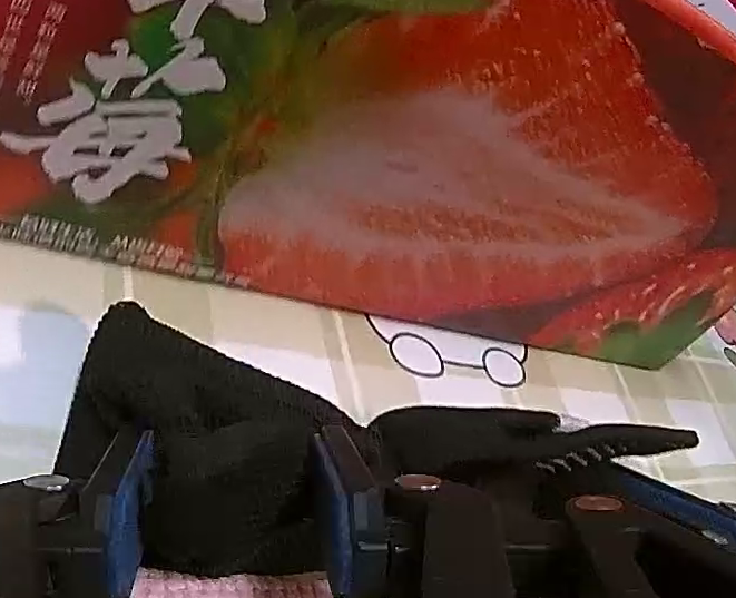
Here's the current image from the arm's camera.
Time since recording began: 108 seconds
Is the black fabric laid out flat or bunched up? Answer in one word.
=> Bunched
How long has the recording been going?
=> 108 seconds
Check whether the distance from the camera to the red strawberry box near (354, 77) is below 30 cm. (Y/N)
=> Y
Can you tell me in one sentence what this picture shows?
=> A black and blue gripper is at a piece of black fabric on a checked tablecloth, with a red box printed with strawberries behind it.
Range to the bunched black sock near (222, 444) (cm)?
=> 13.8 cm
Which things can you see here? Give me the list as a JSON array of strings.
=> ["strawberry box", "black fabric item", "checked tablecloth", "gripper"]
